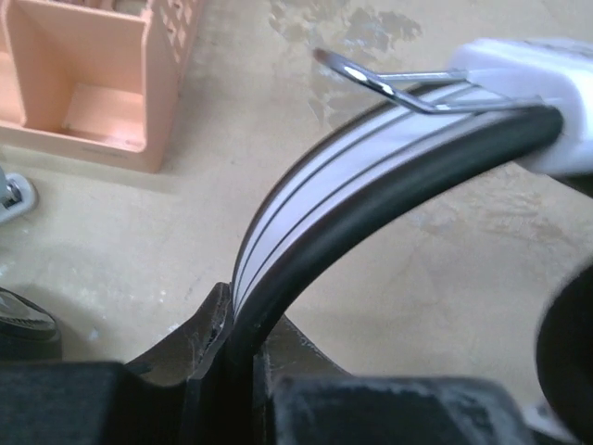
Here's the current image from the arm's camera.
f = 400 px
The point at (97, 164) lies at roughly 290 mm from the camera.
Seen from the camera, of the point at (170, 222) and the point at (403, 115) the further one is the point at (170, 222).
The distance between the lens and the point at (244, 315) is 83 mm.
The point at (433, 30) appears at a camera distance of 343 mm.
